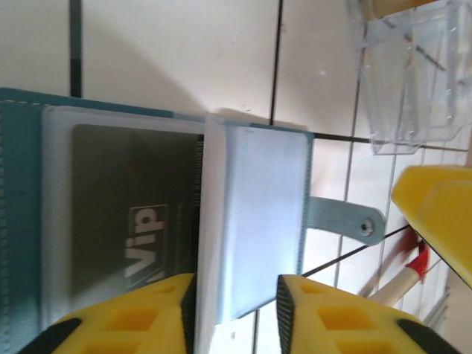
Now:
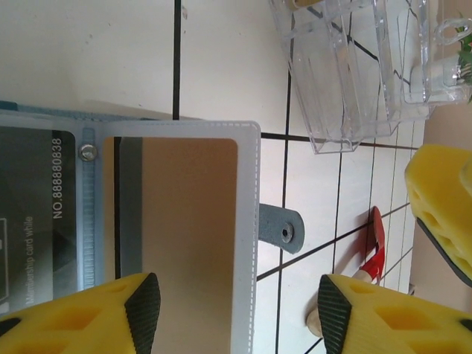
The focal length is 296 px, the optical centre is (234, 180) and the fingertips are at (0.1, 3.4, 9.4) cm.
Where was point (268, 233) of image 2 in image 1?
[343, 227]
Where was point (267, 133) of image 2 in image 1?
[337, 135]
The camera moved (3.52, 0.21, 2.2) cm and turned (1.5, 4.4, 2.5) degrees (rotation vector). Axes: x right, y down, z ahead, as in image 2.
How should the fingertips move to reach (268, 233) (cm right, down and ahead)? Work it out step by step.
Match in image 1: (343, 227)
Lens distortion: small
With the camera's turn undone = (343, 227) rotated by (-1.5, -4.4, -2.5) degrees = (320, 229)
Shift in x = 320 - 268 = 52 px
Pixels from centre = 320 - 234 = 86 px
Depth = (focal length * move right - pixels from centre * move ahead) / shift = (296 * 3.52 - 86 * 2.2) / 52 = (1041.92 - 189.2) / 52 = 852.72 / 52 = 16.4 cm
Right of the camera = (x - centre x) * depth / focal length = (268 - 234) * 16.4 / 296 = 1.9 cm
Down from the camera = (y - centre y) * depth / focal length = (233 - 180) * 16.4 / 296 = 2.9 cm
Offset = (right, down, depth) - fingertips = (1.9, 2.9, 16.4) - (0.1, 3.4, 9.4) = (1.8, -0.5, 7.0) cm
Between the fingers? no
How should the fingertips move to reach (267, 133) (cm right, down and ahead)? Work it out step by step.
Match in image 1: (337, 135)
Lens distortion: small
With the camera's turn undone = (337, 135) rotated by (-1.5, -4.4, -2.5) degrees = (310, 140)
Shift in x = 310 - 267 = 43 px
Pixels from centre = 310 - 234 = 76 px
Depth = (focal length * move right - pixels from centre * move ahead) / shift = (296 * 3.52 - 76 * 2.2) / 43 = (1041.92 - 167.2) / 43 = 874.72 / 43 = 20.3 cm
Right of the camera = (x - centre x) * depth / focal length = (267 - 234) * 20.3 / 296 = 2.3 cm
Down from the camera = (y - centre y) * depth / focal length = (133 - 180) * 20.3 / 296 = -3.2 cm
Offset = (right, down, depth) - fingertips = (2.3, -3.2, 20.3) - (0.1, 3.4, 9.4) = (2.2, -6.6, 10.9) cm
Between the fingers? no
